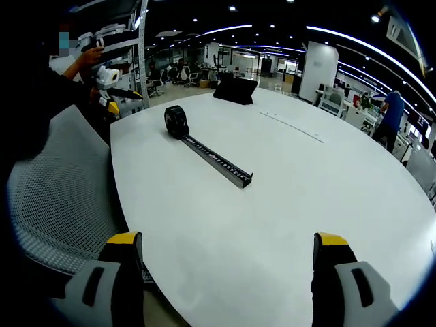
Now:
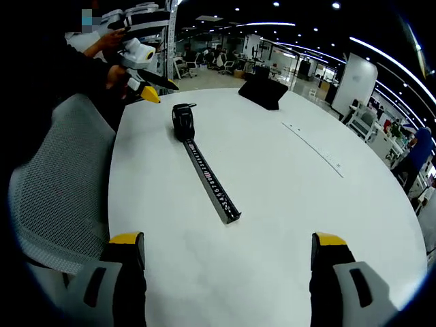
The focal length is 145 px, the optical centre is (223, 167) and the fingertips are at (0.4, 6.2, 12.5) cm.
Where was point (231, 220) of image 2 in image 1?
[245, 185]
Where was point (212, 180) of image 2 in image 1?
[218, 159]
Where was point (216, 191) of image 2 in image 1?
[225, 165]
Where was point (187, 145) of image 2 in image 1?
[185, 140]
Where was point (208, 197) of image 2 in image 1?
[219, 173]
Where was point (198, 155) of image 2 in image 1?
[198, 144]
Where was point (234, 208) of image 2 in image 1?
[245, 173]
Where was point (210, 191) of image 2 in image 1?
[220, 168]
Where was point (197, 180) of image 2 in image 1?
[204, 163]
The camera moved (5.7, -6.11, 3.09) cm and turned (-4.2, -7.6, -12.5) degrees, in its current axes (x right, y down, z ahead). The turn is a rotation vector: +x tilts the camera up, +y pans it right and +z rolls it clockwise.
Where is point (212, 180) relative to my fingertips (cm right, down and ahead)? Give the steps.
Same point in image 1: (218, 159)
Lens distortion: small
Corrected for the turn = (218, 159) rotated by (4.2, 7.6, 12.5) degrees = (240, 149)
Parallax in y = 149 − 180 = -31 px
Pixels from centre = 149 − 167 = -18 px
Depth = (focal length × move down − pixels from centre × move ahead) ÷ parallax = (145 × (-6.11) − (-18) × 3.09) ÷ (-31) = (-885.95 − (-55.62)) ÷ (-31) = -830.33 ÷ (-31) = 26.8 cm
Right of the camera = (x − centre x) × depth ÷ focal length = (212 − 223) × 26.8 ÷ 145 = -2.0 cm
Down from the camera = (y − centre y) × depth ÷ focal length = (180 − 167) × 26.8 ÷ 145 = 2.4 cm
From the fingertips = (right, down, depth) − fingertips = (-2.0, 2.4, 26.8) − (0.4, 6.2, 12.5) = (-2.4, -3.8, 14.3) cm
Between the fingers? no
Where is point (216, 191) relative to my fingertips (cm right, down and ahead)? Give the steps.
Same point in image 1: (225, 165)
Lens distortion: small
Corrected for the turn = (225, 165) rotated by (4.2, 7.6, 12.5) degrees = (246, 157)
Parallax in y = 157 − 191 = -34 px
Pixels from centre = 157 − 167 = -10 px
Depth = (focal length × move down − pixels from centre × move ahead) ÷ parallax = (145 × (-6.11) − (-10) × 3.09) ÷ (-34) = (-885.95 − (-30.9)) ÷ (-34) = -855.05 ÷ (-34) = 25.1 cm
Right of the camera = (x − centre x) × depth ÷ focal length = (216 − 223) × 25.1 ÷ 145 = -1.2 cm
Down from the camera = (y − centre y) × depth ÷ focal length = (191 − 167) × 25.1 ÷ 145 = 4.2 cm
From the fingertips = (right, down, depth) − fingertips = (-1.2, 4.2, 25.1) − (0.4, 6.2, 12.5) = (-1.6, -2.0, 12.6) cm
Between the fingers? no
